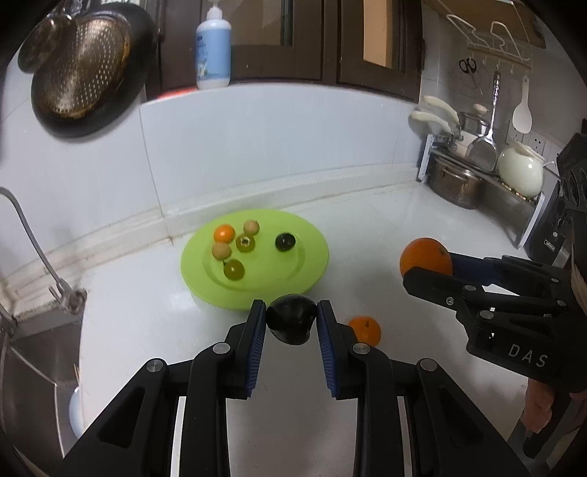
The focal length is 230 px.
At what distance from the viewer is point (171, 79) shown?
272 mm

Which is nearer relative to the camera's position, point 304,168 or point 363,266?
point 363,266

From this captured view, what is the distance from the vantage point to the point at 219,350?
0.075 metres

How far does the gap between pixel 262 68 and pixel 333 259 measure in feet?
1.276

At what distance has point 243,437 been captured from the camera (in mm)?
151

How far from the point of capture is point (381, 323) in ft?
0.829

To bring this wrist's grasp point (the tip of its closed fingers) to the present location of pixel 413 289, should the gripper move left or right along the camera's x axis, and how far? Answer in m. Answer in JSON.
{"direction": "right", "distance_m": 0.079}

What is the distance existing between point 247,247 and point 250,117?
0.222 m

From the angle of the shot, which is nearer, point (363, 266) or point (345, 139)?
point (363, 266)

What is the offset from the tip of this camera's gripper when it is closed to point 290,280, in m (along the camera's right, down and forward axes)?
(0.000, 0.006, 0.167)

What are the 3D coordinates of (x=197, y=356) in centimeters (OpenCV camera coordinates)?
(-3.4, 3.9, 7.0)

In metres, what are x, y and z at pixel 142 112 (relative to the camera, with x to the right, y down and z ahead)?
(-0.224, -0.207, 0.240)

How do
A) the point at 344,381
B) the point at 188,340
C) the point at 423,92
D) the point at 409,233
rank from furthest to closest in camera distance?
1. the point at 423,92
2. the point at 409,233
3. the point at 188,340
4. the point at 344,381

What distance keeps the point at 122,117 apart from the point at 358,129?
1.542ft

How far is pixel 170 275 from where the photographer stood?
30.8 cm

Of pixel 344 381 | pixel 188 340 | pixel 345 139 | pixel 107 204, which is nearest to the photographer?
pixel 344 381

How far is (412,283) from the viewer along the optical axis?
0.128m

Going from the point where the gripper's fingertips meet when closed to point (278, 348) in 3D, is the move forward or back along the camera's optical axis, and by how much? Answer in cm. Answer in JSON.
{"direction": "forward", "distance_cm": 10.0}

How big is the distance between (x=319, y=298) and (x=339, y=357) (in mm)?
212

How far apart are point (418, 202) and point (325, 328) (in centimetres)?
54.6

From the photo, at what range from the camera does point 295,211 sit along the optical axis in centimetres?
45.1

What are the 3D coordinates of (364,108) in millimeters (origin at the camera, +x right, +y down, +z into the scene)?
(166, -316, 414)

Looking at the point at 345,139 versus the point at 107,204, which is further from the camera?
the point at 345,139

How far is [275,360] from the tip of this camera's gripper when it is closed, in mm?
122

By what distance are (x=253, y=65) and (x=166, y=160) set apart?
24.8cm

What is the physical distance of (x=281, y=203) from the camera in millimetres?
455

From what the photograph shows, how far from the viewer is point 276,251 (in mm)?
348
